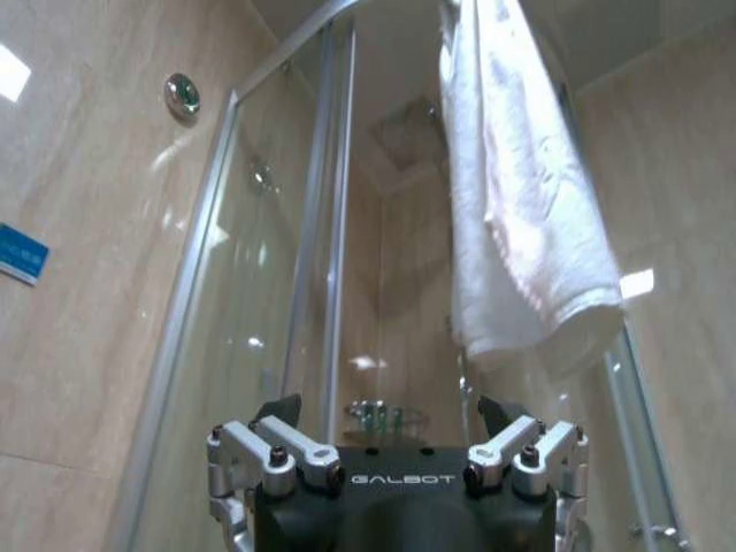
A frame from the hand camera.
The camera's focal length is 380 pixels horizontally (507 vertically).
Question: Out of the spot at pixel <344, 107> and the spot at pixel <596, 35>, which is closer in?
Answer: The spot at pixel <344, 107>.

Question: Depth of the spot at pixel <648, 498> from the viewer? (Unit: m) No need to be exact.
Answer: 0.6 metres.

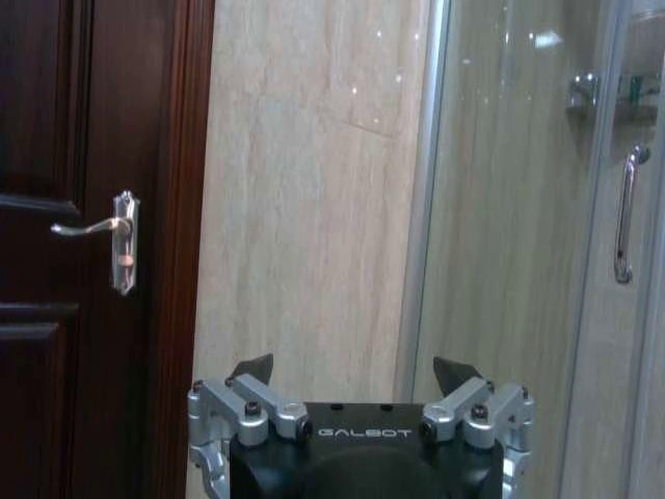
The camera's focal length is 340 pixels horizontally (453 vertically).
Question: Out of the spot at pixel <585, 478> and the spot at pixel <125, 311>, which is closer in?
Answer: The spot at pixel <585, 478>.

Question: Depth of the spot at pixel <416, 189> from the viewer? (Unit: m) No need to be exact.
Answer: 0.8 metres.

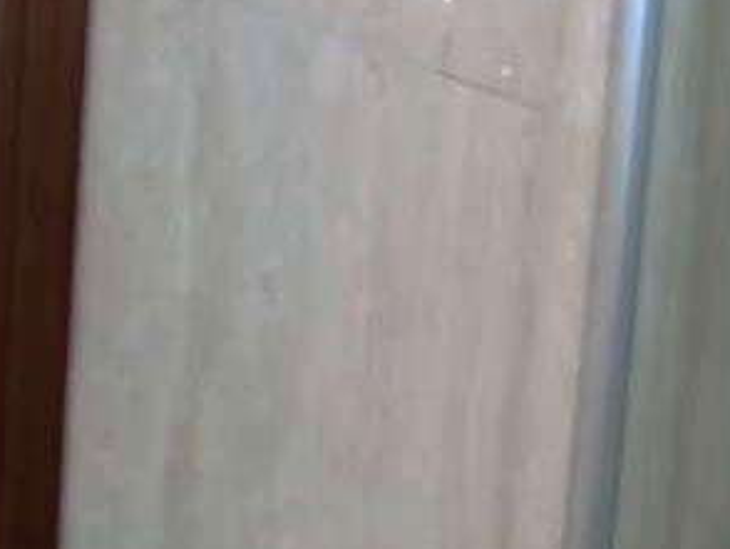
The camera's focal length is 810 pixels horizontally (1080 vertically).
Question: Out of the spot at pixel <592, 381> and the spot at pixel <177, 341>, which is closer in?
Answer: The spot at pixel <177, 341>.

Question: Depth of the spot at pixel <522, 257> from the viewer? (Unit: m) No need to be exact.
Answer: 0.8 metres.

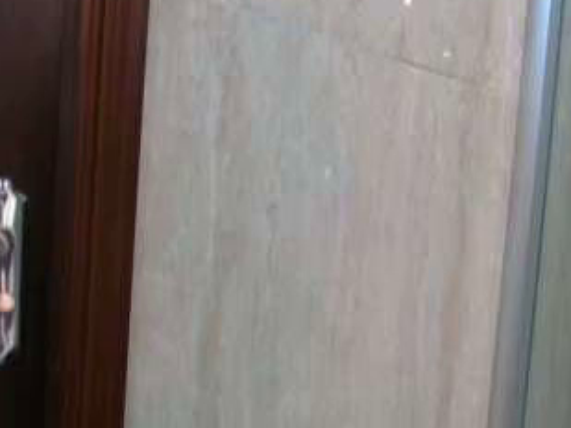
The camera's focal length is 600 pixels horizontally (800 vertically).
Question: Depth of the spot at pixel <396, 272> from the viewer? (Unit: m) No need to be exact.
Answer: 0.7 metres.

